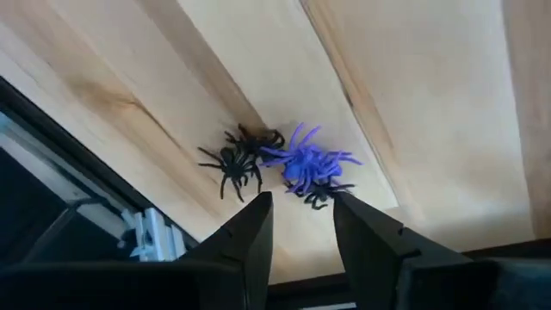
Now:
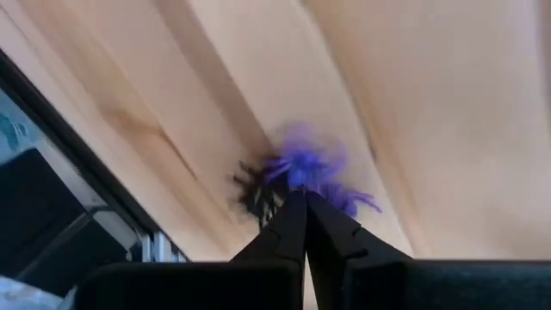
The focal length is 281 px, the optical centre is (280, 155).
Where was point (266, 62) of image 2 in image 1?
[236, 17]
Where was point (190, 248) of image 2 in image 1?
[183, 218]
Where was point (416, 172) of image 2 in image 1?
[391, 115]
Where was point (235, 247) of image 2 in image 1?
[228, 212]
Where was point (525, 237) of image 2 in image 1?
[491, 164]
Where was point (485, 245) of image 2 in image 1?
[457, 178]
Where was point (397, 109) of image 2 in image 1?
[368, 54]
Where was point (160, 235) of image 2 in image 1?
[152, 211]
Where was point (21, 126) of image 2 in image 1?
out of view
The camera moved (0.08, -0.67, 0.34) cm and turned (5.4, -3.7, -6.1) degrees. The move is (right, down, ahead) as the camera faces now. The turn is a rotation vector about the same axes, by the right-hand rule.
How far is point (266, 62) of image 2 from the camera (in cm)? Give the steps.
In image 1: (236, 17)
Lens distortion: small
With the camera's turn undone = (236, 17) rotated by (-5.4, 3.7, 6.1) degrees = (269, 46)
Parallax in y = 46 − 62 = -16 px
Pixels from centre = 46 − 155 = -109 px
Depth = (focal length × move down − pixels from centre × move ahead) ÷ parallax = (281 × (-0.67) − (-109) × 0.34) ÷ (-16) = (-188.27 − (-37.06)) ÷ (-16) = -151.21 ÷ (-16) = 9.5 cm
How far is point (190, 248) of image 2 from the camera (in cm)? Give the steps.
In image 1: (183, 218)
Lens distortion: small
With the camera's turn undone = (183, 218) rotated by (-5.4, 3.7, 6.1) degrees = (193, 235)
Parallax in y = 235 − 248 = -13 px
Pixels from centre = 235 − 155 = 80 px
Depth = (focal length × move down − pixels from centre × move ahead) ÷ parallax = (281 × (-0.67) − 80 × 0.34) ÷ (-13) = (-188.27 − 27.2) ÷ (-13) = -215.47 ÷ (-13) = 16.6 cm
